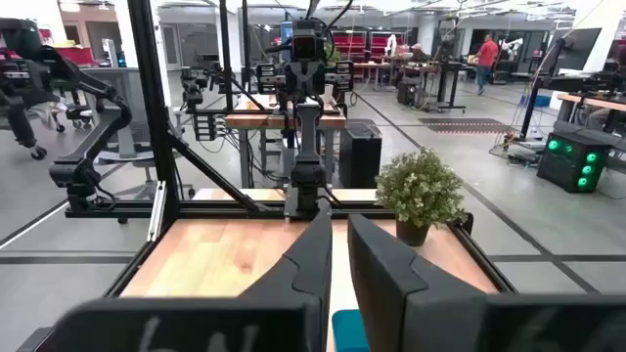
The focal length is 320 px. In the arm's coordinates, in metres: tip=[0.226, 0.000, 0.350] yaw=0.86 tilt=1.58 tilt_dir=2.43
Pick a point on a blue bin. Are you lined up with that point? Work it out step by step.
Blue bin: at (348, 329)
Going straight down, the gripper lands: below the image
Gap right in the image ~ 0.045 m
Gap up in the image ~ 0.277 m
Image right, in the arm's axes = (cos(yaw), sin(yaw)) = (cos(0.86), sin(0.86)) = (0.652, 0.758)
Image up, in the arm's axes = (-sin(yaw), cos(yaw)) = (-0.758, 0.652)
Move = gap right * image right + gap up * image up = 0.045 * (0.652, 0.758) + 0.277 * (-0.758, 0.652) = (-0.181, 0.215) m
Target = tip + move = (0.226, 0.000) + (-0.181, 0.215) = (0.045, 0.215) m
Distance to move = sqrt((-0.181)**2 + 0.215**2) = 0.281 m
Lined up (within 0.02 m)? 0.281 >= 0.02, so no
